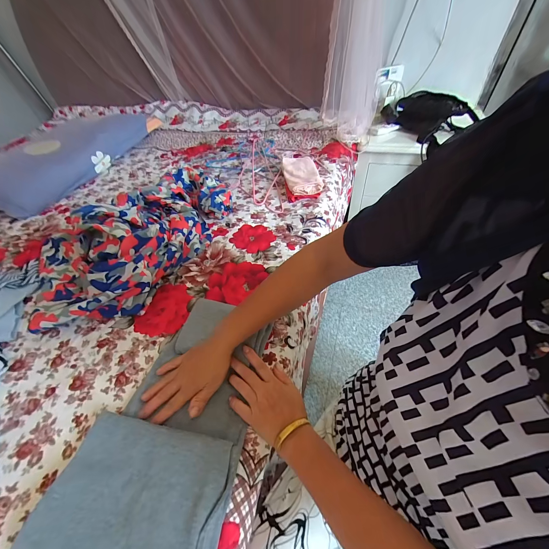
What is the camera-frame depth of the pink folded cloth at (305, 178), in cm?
78.9
